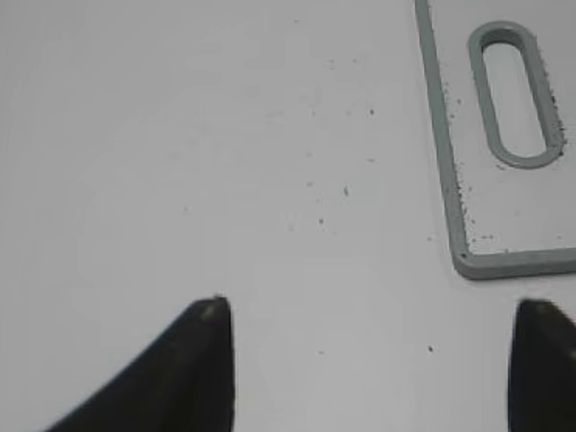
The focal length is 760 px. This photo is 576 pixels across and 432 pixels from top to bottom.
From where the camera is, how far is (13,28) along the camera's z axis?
0.520 metres

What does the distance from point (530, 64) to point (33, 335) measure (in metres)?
0.300

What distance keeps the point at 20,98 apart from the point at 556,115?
320 millimetres

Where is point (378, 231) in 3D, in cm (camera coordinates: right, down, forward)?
(4.6, 0.8, 38.8)

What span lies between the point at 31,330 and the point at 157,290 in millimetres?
62

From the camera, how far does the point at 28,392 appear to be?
1.224 feet

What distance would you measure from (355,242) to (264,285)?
0.051 metres

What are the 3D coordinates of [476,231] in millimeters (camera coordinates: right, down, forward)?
(93, 8, 373)

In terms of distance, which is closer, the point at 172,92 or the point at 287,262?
the point at 287,262

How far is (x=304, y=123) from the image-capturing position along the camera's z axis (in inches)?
17.16

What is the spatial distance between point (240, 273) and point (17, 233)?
0.127m

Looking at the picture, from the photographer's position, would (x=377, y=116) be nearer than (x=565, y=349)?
No

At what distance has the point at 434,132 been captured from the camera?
1.358ft

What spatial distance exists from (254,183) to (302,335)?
0.310 feet

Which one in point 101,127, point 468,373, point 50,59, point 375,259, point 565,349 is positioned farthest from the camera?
point 50,59

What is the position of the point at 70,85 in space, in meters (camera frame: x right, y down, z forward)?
(-0.134, -0.081, 0.482)

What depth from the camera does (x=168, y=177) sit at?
43.0cm

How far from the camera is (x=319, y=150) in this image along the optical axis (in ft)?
1.388

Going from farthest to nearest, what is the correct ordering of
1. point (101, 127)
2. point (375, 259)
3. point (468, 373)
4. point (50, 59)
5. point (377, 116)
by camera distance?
1. point (50, 59)
2. point (101, 127)
3. point (377, 116)
4. point (375, 259)
5. point (468, 373)

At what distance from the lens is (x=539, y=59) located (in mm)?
424

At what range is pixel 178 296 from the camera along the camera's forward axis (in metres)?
0.387

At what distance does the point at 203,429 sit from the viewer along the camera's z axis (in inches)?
4.08

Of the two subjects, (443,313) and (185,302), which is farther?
(185,302)
